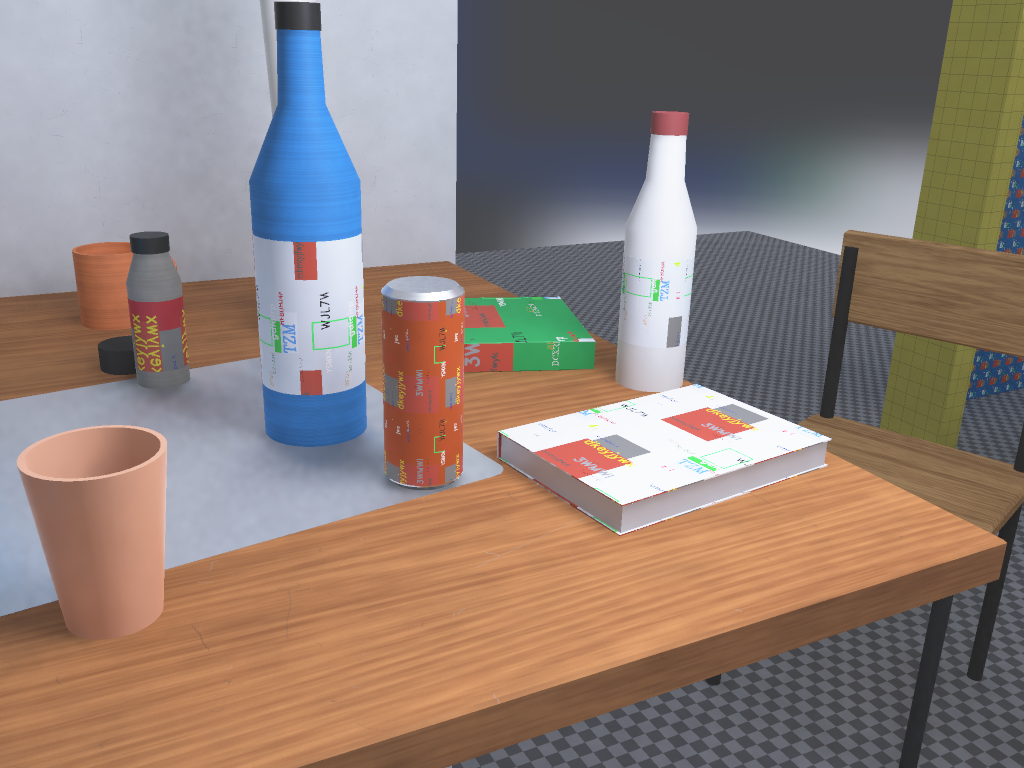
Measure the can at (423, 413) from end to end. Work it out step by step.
Real span ≈ 13.9 cm
Endpoints: (423, 276), (423, 489)
Span in pixels = 489 - 276 = 213 px
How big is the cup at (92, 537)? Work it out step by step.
Real span ≈ 10.4 cm
Endpoints: (92, 427), (92, 639)
Span in pixels = 639 - 427 = 212 px
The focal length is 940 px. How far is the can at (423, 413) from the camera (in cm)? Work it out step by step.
Distance = focal length · real span / span in pixels = 940 · 13.9 / 213 = 61.3 cm
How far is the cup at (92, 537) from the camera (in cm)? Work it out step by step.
Distance = focal length · real span / span in pixels = 940 · 10.4 / 212 = 46.1 cm
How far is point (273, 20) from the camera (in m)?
0.865
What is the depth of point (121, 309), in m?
0.940
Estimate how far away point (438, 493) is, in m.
0.620
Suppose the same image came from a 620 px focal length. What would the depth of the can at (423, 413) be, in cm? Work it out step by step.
Distance = focal length · real span / span in pixels = 620 · 13.9 / 213 = 40.5 cm
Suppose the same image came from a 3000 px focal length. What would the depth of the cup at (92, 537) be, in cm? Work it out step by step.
Distance = focal length · real span / span in pixels = 3000 · 10.4 / 212 = 147.2 cm
